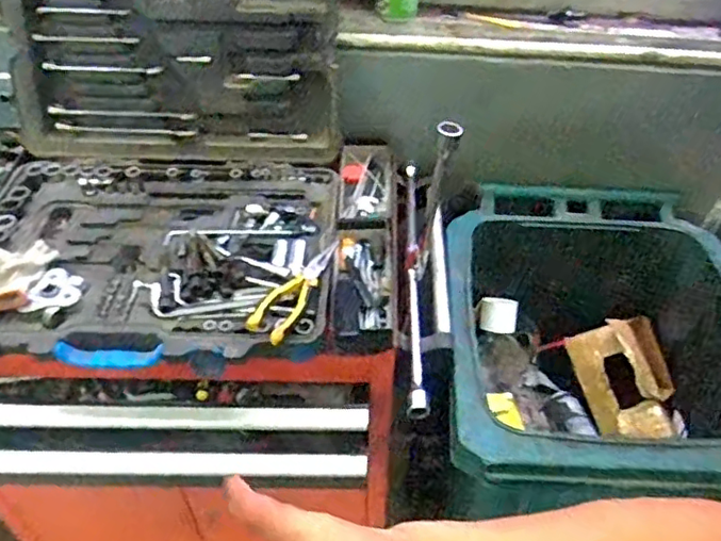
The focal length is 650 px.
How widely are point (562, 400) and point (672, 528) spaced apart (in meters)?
0.730

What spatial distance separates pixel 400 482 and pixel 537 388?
41.4 cm

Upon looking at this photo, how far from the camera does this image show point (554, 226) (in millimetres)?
1108

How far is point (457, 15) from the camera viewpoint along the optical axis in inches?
39.19

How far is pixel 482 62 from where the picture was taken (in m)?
0.994

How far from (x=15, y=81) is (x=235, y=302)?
1.829 feet

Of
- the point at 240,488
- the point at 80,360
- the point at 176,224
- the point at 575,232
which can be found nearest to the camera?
the point at 240,488

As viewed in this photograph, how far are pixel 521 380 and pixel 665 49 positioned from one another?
62.6 centimetres

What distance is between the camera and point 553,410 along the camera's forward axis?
1144mm

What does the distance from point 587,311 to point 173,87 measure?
2.635ft

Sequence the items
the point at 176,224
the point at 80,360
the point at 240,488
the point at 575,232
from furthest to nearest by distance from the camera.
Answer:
the point at 575,232, the point at 176,224, the point at 80,360, the point at 240,488

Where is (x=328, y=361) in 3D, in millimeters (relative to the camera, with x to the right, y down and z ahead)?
(-39, 115, 835)

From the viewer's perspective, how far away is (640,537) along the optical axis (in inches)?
17.02

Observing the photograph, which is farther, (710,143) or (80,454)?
(710,143)

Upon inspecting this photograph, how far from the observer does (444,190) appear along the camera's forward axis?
1.116 metres

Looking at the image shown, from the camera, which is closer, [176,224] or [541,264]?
[176,224]

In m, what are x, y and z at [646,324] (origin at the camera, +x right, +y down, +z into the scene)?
(0.518, 0.096, 1.145)

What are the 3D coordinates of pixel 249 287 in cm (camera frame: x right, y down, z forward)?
(-14.2, 2.0, 84.8)

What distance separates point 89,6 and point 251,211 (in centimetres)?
38.6

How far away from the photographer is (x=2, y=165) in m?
1.041

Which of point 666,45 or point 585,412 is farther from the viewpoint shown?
point 585,412

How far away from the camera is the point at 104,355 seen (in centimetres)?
80.7

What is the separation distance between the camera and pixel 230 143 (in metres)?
1.024
